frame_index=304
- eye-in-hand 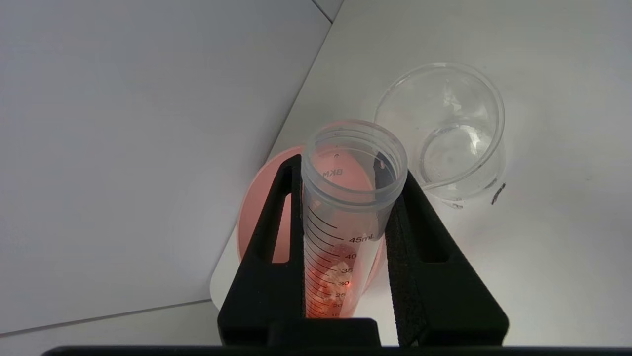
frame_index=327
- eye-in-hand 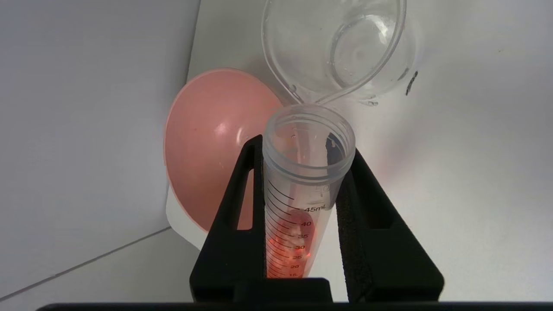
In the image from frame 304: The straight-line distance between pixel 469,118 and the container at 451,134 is 2.1 centimetres.
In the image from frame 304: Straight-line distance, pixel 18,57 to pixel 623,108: 41.9 centimetres.
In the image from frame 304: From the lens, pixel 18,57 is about 20.1 centimetres away.
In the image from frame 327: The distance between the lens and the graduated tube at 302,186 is 9.7 centimetres.
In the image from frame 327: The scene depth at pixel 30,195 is 25.1 centimetres.
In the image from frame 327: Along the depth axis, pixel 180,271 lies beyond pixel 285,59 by 22.7 centimetres.
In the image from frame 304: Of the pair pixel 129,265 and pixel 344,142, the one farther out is pixel 129,265.
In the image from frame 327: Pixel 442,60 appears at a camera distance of 21.5 centimetres.
